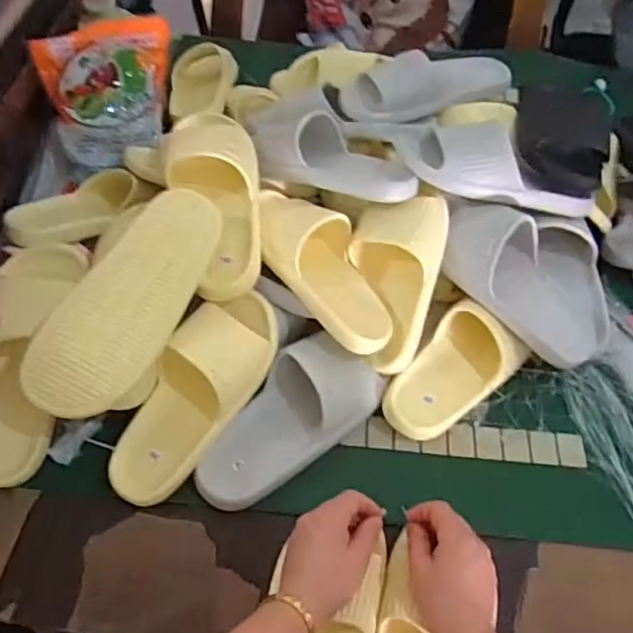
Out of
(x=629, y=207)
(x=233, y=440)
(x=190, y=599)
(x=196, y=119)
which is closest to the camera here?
(x=190, y=599)

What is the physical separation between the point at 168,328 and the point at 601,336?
1.686ft

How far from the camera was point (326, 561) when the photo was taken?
0.48m

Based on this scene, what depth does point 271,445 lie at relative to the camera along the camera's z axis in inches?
24.93

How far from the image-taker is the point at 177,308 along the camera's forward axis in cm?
59.7

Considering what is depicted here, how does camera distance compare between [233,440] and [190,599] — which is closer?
[190,599]

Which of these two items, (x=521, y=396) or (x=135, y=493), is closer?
(x=135, y=493)

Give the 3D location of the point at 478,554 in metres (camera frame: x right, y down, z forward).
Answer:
(0.140, 0.205, 0.502)

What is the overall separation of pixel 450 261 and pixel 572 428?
0.789 ft

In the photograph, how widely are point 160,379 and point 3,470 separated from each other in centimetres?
19.0

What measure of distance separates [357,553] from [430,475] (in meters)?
0.19

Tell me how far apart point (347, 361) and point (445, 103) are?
402 mm

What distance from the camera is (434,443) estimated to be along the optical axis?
0.66 metres

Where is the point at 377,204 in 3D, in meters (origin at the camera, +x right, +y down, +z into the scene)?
(0.073, -0.136, 0.704)

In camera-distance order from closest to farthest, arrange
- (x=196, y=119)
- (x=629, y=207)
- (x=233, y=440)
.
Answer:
(x=233, y=440) < (x=196, y=119) < (x=629, y=207)

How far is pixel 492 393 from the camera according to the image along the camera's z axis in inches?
26.92

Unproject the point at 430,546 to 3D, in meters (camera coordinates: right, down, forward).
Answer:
(0.102, 0.206, 0.521)

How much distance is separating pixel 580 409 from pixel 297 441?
1.098ft

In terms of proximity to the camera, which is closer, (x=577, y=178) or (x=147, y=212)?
(x=147, y=212)

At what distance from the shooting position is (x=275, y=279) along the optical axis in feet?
2.25

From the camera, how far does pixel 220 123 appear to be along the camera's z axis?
73.1 cm

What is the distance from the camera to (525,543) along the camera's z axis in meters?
0.60

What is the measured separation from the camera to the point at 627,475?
0.64 metres
